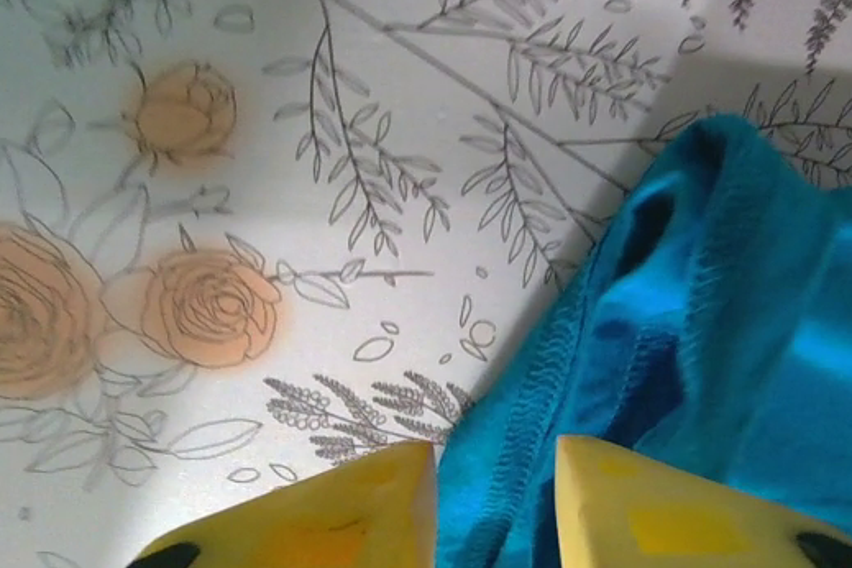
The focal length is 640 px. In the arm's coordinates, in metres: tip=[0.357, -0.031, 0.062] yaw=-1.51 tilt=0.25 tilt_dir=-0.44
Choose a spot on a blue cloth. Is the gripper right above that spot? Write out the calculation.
Blue cloth: pixel (772, 334)
Going straight down, the gripper lands at: (468, 345)
Gap right in the image ≈ 0.047 m
Gap up in the image ≈ 0.014 m
Image right, in the arm's axes = (cos(yaw), sin(yaw)) = (cos(-1.51), sin(-1.51)) = (0.061, -0.998)
Image up, in the arm's axes = (-sin(yaw), cos(yaw)) = (0.998, 0.061)
Move = gap right × image right + gap up × image up = 0.047 × (0.061, -0.998) + 0.014 × (0.998, 0.061) = (0.017, -0.046) m
Target = tip + move = (0.357, -0.031) + (0.017, -0.046) = (0.374, -0.077) m
Distance to move = √(0.017² + (-0.046)²) = 0.049 m
Lined up (within 0.02 m)? 0.049 ≥ 0.02, so no
